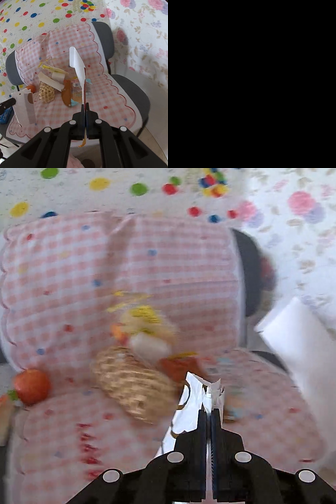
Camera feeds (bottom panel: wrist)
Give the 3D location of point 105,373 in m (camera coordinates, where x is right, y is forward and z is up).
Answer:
(-0.100, 0.310, -0.056)

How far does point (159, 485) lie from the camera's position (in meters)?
0.054

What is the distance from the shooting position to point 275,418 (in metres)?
0.289

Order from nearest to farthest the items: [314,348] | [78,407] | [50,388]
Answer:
[314,348], [78,407], [50,388]

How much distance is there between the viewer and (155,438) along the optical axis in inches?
9.87

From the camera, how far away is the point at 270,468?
5.6cm

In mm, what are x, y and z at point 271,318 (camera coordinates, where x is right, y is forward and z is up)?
(139, 255, 27)

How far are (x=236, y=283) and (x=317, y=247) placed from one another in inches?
13.79

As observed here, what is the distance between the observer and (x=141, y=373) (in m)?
0.283

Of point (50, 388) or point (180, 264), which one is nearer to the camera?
point (50, 388)

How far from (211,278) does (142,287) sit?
0.172 meters

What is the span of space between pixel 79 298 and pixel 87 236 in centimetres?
12.1

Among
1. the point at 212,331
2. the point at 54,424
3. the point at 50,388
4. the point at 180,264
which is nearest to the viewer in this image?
the point at 54,424

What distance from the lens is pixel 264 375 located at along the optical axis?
0.417 m

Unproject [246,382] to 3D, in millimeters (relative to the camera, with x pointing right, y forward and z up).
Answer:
(162, 395, -95)

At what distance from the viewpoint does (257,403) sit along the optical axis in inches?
12.91

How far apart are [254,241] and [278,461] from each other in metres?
0.566

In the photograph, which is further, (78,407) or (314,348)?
(78,407)

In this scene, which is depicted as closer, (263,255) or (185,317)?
(185,317)

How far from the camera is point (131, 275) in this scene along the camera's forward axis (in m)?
0.396

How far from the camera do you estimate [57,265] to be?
32.8 cm

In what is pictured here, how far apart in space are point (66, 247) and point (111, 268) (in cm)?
10.2

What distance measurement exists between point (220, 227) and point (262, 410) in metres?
0.462
